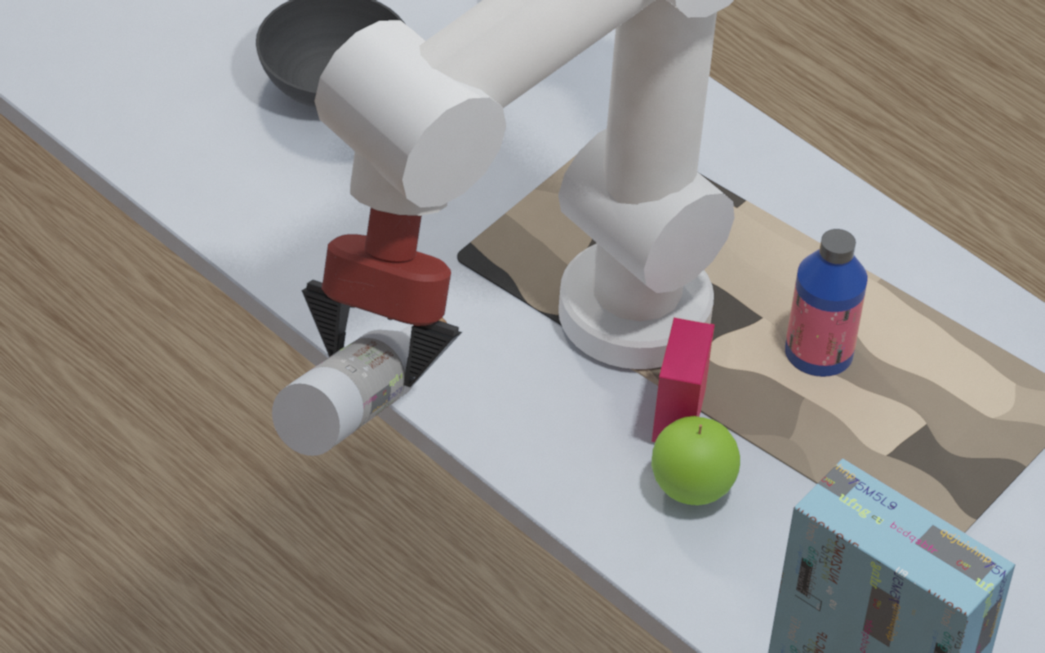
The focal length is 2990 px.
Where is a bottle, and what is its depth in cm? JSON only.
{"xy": [343, 392], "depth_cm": 233.9}
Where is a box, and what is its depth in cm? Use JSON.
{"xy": [682, 373], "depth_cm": 250.2}
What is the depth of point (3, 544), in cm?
349.1
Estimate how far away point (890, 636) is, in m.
2.247
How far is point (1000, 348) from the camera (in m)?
2.655
